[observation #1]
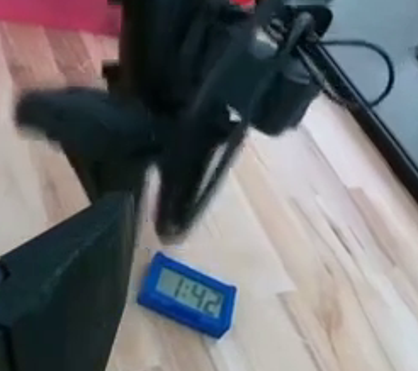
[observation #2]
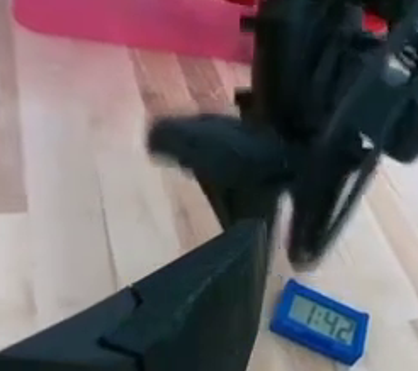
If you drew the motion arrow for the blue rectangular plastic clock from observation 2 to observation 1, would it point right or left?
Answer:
left
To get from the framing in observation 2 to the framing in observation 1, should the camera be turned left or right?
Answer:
right
